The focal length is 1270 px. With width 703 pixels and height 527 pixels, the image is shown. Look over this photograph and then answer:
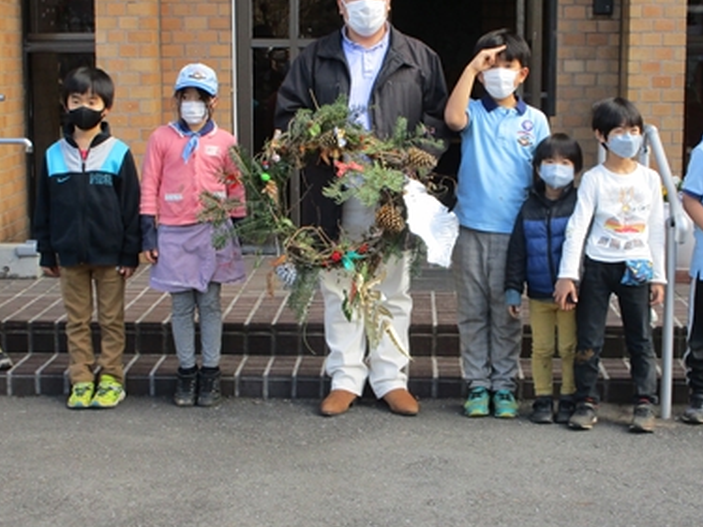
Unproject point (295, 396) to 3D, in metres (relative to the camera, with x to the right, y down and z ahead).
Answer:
(-0.29, 0.68, 6.49)

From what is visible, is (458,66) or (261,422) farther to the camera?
(458,66)

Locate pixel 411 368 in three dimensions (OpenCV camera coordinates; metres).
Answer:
(0.31, 0.55, 6.59)

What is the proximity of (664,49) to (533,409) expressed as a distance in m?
3.28

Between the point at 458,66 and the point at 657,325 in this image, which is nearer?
the point at 657,325

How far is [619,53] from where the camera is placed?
8.58 m

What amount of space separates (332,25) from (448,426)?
3.81 m

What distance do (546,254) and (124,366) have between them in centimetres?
238

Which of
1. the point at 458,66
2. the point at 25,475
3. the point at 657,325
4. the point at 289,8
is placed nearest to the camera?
the point at 25,475

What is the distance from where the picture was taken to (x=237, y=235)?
5.91 m

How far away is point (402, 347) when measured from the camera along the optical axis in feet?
19.6

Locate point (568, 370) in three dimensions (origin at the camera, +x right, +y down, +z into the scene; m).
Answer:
(1.04, 0.51, 6.03)

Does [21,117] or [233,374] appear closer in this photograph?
[233,374]

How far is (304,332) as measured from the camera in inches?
267

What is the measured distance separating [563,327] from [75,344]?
2.40m

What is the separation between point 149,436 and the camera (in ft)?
19.4

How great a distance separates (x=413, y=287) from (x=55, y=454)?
305 cm

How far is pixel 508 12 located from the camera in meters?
12.6

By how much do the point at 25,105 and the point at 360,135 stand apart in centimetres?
434

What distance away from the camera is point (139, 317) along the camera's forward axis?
707 cm

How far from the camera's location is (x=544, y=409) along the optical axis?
5977 mm

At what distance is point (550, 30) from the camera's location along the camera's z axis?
844 cm

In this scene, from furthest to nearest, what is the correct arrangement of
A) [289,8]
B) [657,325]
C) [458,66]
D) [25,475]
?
1. [458,66]
2. [289,8]
3. [657,325]
4. [25,475]
